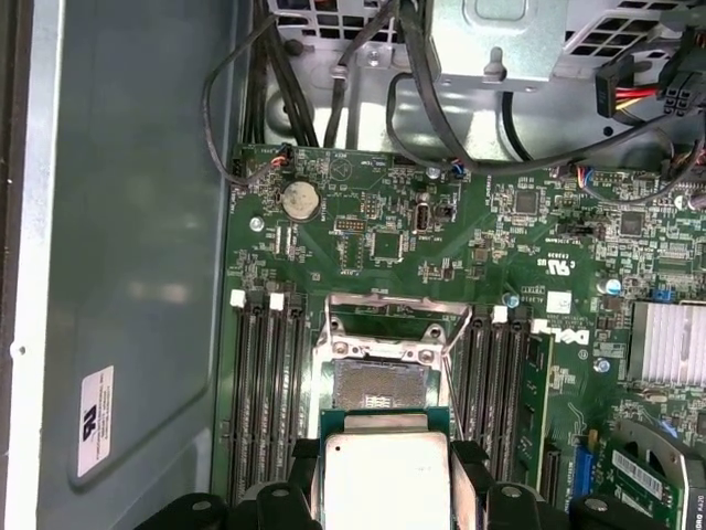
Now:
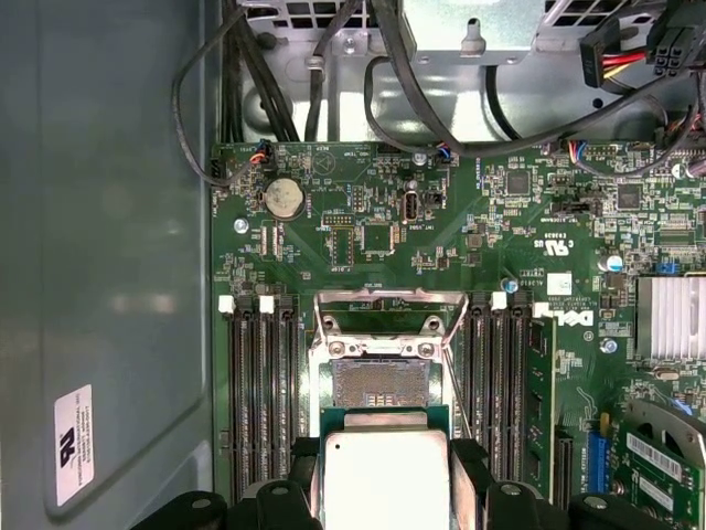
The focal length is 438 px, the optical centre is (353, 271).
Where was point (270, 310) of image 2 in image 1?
[280, 307]
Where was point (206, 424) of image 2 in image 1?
[209, 413]
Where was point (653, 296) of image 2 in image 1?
[648, 321]
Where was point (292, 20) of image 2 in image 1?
[321, 30]
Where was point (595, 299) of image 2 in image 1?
[592, 320]
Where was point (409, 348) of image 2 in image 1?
[410, 353]
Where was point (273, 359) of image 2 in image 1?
[278, 354]
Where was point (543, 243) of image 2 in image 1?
[546, 262]
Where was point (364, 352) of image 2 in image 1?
[366, 354]
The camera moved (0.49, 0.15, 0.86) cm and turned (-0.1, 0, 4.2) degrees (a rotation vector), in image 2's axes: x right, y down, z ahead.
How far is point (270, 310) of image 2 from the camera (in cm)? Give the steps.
Match in image 1: (280, 307)
Lens distortion: small
Corrected for the turn = (280, 307) rotated by (0.1, 0, -4.2) degrees = (283, 311)
Shift in x = 283 − 270 = 13 px
Pixels from centre = 283 − 353 = -70 px
Depth = (focal length × move right − pixels from centre × move ahead) / shift = (438 × 0.49 − (-70) × 0.86) / 13 = (214.62 − (-60.2)) / 13 = 274.82 / 13 = 21.1 cm
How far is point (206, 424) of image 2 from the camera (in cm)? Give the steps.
Match in image 1: (209, 413)
Lens distortion: small
Corrected for the turn = (209, 413) rotated by (0.1, 0, -4.2) degrees = (220, 422)
Shift in x = 220 − 206 = 14 px
Pixels from centre = 220 − 353 = -133 px
Depth = (focal length × move right − pixels from centre × move ahead) / shift = (438 × 0.49 − (-133) × 0.86) / 14 = (214.62 − (-114.38)) / 14 = 329 / 14 = 23.5 cm
